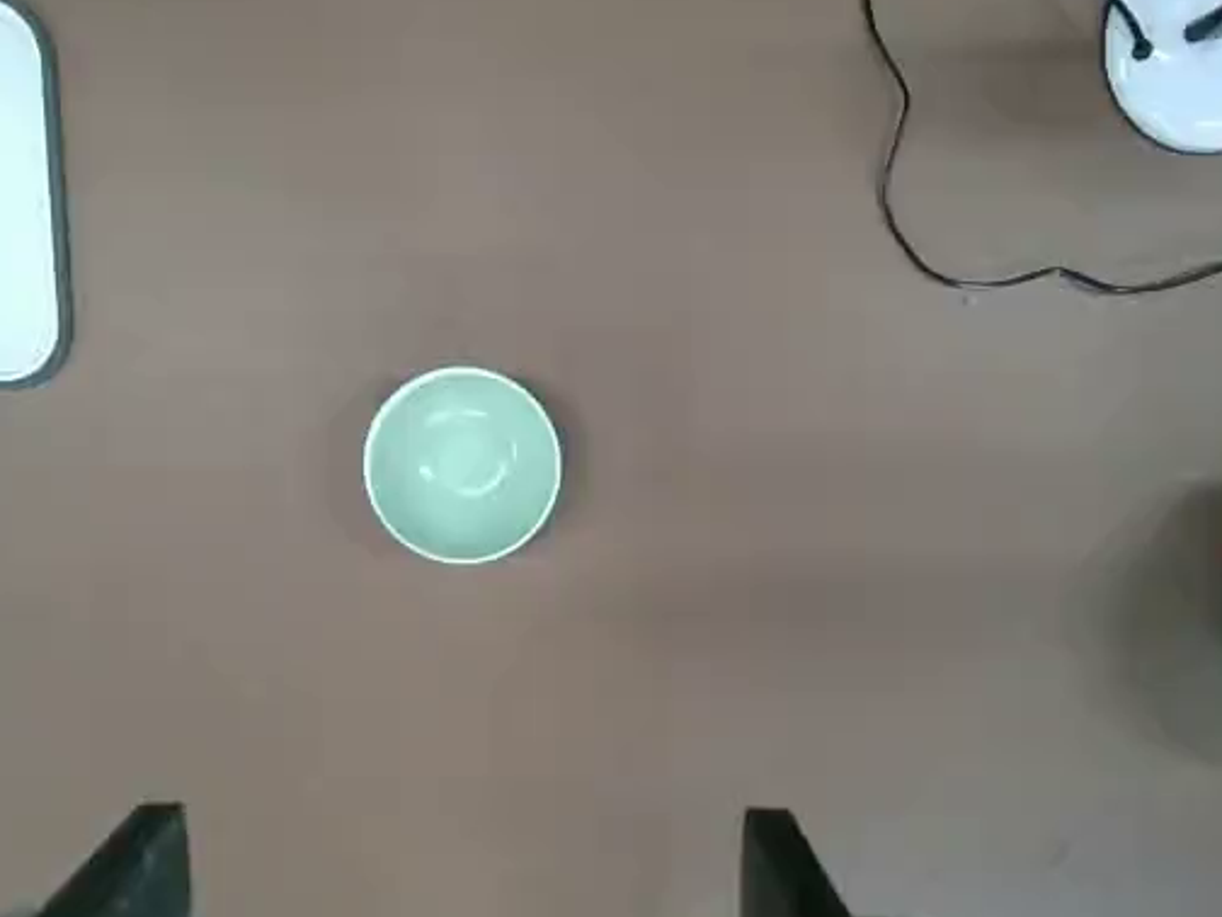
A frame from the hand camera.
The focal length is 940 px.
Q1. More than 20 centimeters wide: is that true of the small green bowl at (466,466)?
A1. No

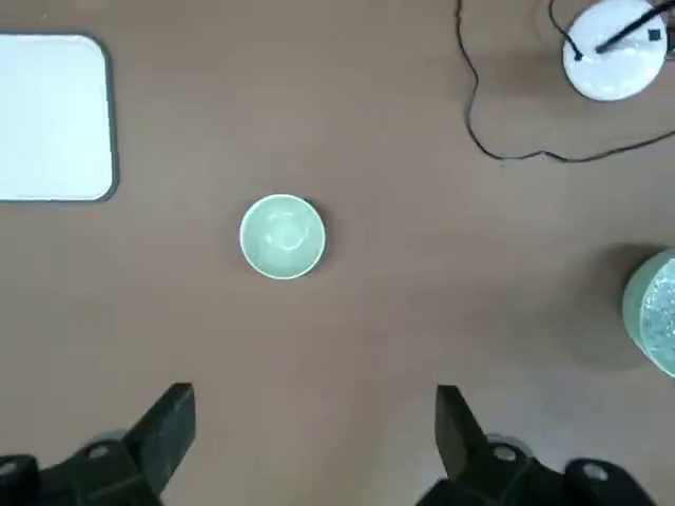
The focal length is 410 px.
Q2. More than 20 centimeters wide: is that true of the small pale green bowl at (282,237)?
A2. No

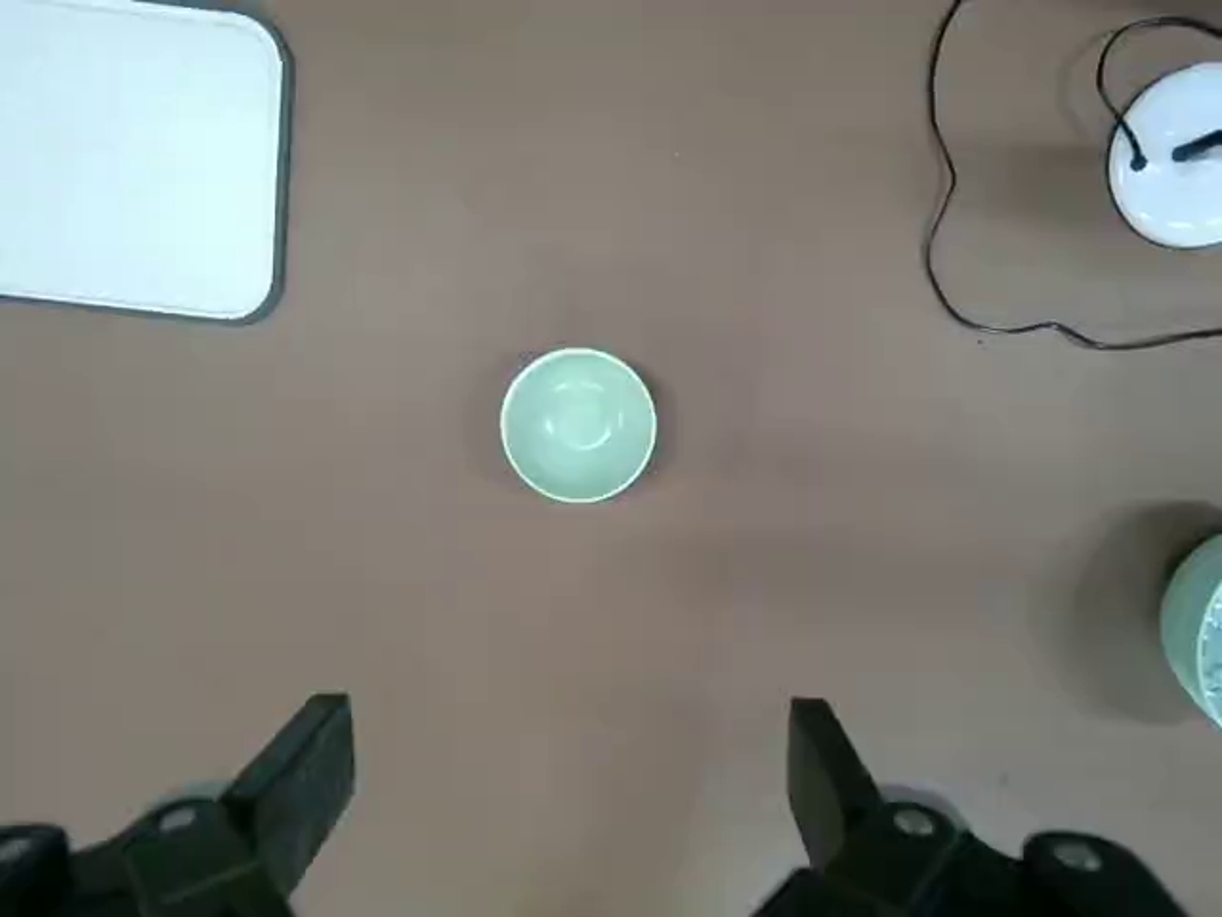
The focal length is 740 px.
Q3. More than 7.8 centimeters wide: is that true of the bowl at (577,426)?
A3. Yes

